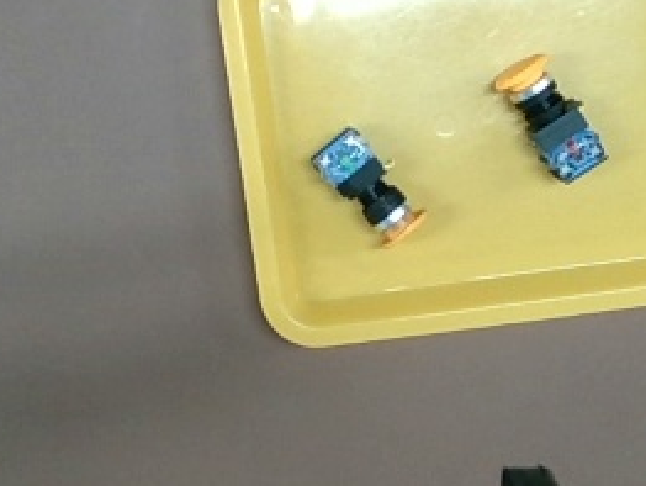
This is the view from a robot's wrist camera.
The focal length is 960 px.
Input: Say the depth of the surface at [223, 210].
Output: Looks like 64.6 centimetres.
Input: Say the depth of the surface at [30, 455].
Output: Roughly 67.9 centimetres from the viewpoint.
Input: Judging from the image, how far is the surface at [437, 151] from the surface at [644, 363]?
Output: 20.3 centimetres or so.
